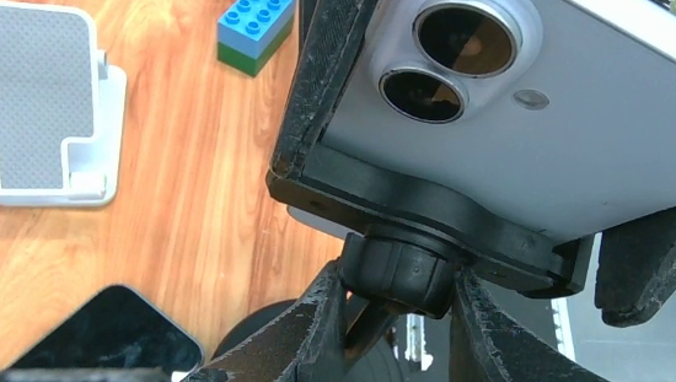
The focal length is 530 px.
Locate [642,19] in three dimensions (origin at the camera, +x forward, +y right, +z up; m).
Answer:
(0.069, 0.042, 0.024)

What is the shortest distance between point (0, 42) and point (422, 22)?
27.7 cm

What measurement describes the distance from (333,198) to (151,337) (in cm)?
22.2

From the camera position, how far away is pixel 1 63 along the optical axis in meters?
0.286

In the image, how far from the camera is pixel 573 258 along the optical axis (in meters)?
0.124

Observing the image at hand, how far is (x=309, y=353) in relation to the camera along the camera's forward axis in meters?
0.087

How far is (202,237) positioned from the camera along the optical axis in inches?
13.56

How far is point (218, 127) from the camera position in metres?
0.391

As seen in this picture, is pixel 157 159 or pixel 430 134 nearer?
pixel 430 134

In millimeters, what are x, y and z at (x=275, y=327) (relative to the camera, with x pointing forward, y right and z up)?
(99, -11, -25)

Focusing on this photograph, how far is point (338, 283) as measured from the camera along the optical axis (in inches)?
4.94

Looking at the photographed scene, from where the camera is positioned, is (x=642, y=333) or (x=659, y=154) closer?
(x=659, y=154)

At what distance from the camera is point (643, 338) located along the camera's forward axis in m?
0.360

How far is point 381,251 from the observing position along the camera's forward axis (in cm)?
12.2

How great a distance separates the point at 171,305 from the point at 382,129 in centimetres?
24.8

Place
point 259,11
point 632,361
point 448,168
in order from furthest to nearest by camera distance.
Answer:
point 259,11 > point 632,361 > point 448,168

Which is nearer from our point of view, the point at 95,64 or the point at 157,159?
the point at 95,64

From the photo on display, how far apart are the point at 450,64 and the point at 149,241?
0.956 ft

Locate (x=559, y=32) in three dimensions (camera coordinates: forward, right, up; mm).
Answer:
(73, 31, 22)

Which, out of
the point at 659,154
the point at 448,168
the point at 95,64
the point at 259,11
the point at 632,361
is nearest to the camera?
the point at 659,154

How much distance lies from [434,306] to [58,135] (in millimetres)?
246

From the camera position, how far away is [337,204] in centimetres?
12.1

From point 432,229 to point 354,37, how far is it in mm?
49
